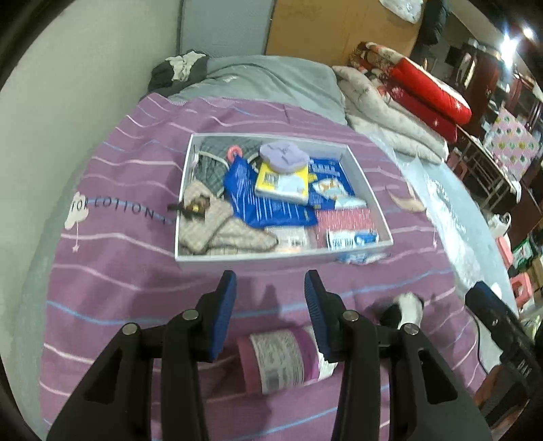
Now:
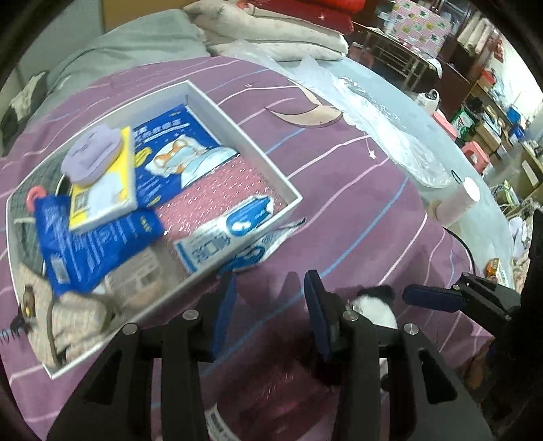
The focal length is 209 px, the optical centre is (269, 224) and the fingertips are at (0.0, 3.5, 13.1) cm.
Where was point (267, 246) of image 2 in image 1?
[368, 257]
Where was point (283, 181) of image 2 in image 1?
[386, 230]
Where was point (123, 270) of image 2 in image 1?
[281, 232]
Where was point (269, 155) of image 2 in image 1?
[383, 214]
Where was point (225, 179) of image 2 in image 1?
[357, 215]
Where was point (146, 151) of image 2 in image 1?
[313, 176]
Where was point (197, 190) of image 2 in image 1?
[342, 213]
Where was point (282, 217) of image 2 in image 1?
[380, 247]
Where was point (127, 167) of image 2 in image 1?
[307, 179]
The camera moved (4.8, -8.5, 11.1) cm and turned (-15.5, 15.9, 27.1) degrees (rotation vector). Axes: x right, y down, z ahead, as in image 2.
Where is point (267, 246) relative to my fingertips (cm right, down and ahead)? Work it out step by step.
Match in image 1: (368, 257)
Lens distortion: small
Without the rotation = (368, 257) rotated by (15.5, -15.9, -27.1) degrees = (298, 169)
Shift in y = 169 - 246 = -77 px
Pixels from centre = 169 - 224 = -55 px
Depth = (focal length · move down - pixels from centre · move ahead) / shift = (209 · (-8.5) - (-55) · 11.1) / (-77) = (-1776.5 - (-610.5)) / (-77) = -1166 / (-77) = 15.1 cm
Right of the camera = (x - centre x) · depth / focal length = (267 - 269) · 15.1 / 209 = -0.1 cm
Down from the camera = (y - centre y) · depth / focal length = (246 - 224) · 15.1 / 209 = 1.6 cm
From the fingertips = (right, down, depth) - fingertips = (-0.1, 1.6, 15.1) - (0.0, 3.5, 13.1) = (-0.1, -1.9, 2.0) cm
Would the fingertips close on that exact spot? no
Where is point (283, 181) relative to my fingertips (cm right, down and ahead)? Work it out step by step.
Match in image 1: (386, 230)
Lens distortion: too large to triangulate
Depth by eye ≈ 15.7 cm
Right of the camera = (x - centre x) · depth / focal length = (283 - 269) · 15.7 / 209 = 1.1 cm
Down from the camera = (y - centre y) · depth / focal length = (181 - 224) · 15.7 / 209 = -3.2 cm
From the fingertips = (right, down, depth) - fingertips = (1.1, -3.2, 15.7) - (0.0, 3.5, 13.1) = (1.1, -6.7, 2.6) cm
Would the fingertips close on that exact spot? no
